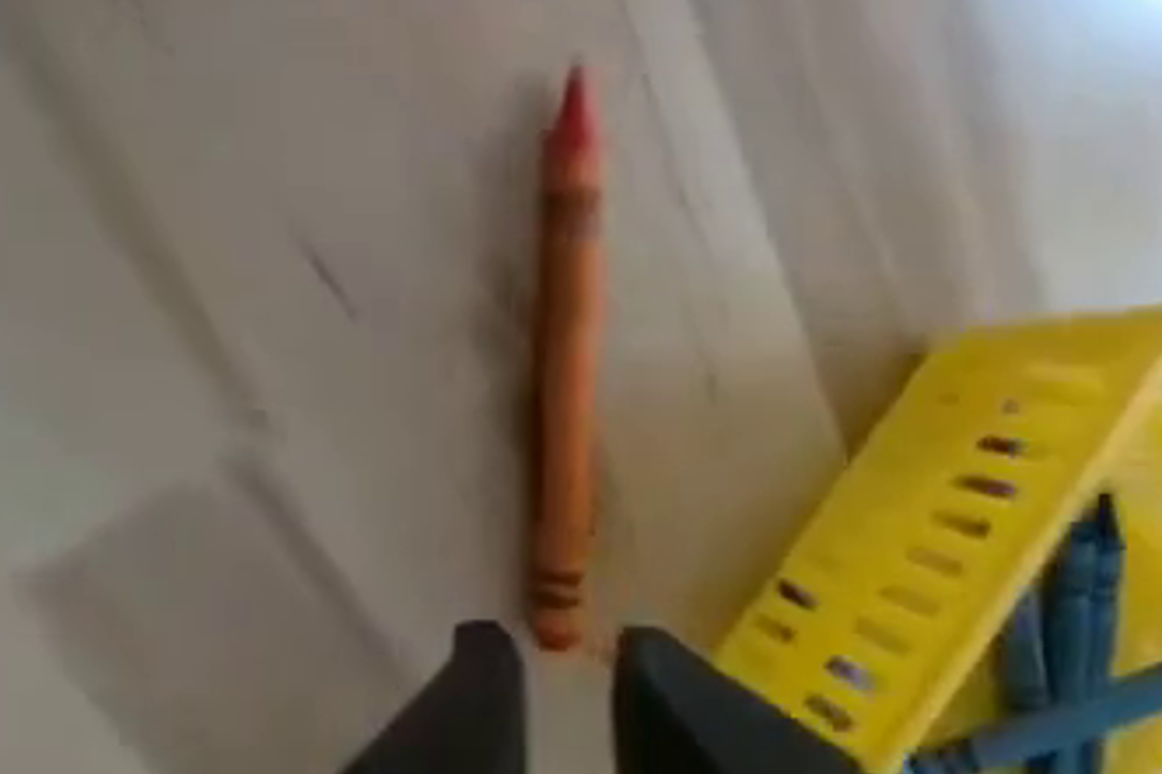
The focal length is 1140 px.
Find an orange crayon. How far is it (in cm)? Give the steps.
Position in the image: (568, 309)
Edge pixels: (554, 649), (579, 68)
Span in pixels = √((579 − 554)² + (649 − 68)²) = 582 px
Physical span ≈ 9.5 cm
Depth = focal length × physical span / span in pixels = 1140 × 9.5 / 582 = 18.6 cm
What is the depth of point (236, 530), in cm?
17.2
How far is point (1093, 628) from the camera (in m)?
0.235
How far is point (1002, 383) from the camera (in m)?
0.187
